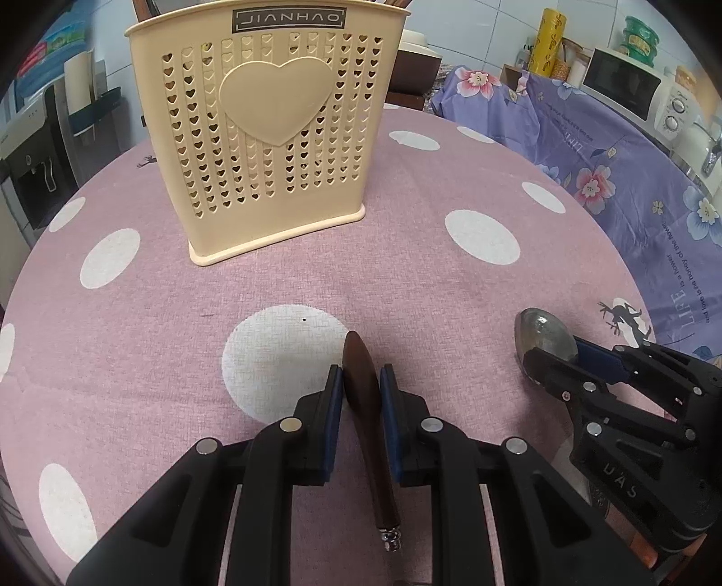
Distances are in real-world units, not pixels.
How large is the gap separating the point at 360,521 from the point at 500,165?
1.401 feet

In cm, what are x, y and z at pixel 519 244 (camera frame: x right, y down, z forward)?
(14.3, -5.3, 21.8)

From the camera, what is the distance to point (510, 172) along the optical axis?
0.319m

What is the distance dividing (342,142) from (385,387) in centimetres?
13.7

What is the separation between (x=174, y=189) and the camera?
11.4 centimetres

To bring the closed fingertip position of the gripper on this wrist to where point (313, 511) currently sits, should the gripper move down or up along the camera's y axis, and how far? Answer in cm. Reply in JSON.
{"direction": "down", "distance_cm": 5.5}

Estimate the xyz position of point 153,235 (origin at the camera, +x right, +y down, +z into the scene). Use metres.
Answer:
(-0.170, -0.055, 0.174)

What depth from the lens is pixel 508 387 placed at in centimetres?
13.6

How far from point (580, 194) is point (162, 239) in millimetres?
897

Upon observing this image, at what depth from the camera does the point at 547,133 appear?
65.2 centimetres

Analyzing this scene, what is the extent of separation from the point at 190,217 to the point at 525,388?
8.63 inches

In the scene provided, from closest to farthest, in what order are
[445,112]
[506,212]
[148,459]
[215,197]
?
[148,459] < [215,197] < [506,212] < [445,112]

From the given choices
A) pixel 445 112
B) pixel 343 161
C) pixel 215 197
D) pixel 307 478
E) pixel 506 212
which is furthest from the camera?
pixel 445 112

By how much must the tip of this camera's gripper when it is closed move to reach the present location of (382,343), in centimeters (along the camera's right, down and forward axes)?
(1.1, -1.3, 1.5)

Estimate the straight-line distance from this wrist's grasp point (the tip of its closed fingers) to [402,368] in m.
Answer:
0.022

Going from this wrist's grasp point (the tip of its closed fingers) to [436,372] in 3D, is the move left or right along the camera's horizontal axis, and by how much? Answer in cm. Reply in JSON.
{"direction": "right", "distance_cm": 3.9}

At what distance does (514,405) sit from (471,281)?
0.089 m

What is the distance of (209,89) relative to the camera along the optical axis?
0.082 meters

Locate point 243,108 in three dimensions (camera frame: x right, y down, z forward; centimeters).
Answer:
(-5.6, -9.2, 9.8)

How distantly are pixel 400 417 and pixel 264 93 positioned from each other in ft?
0.488

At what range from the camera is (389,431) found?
0.276ft

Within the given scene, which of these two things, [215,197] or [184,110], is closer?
[184,110]

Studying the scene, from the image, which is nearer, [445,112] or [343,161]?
[343,161]

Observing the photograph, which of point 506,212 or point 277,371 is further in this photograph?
point 506,212

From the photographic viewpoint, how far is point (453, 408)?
5.02 inches

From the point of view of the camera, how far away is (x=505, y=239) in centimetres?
21.8

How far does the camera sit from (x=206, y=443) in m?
0.065
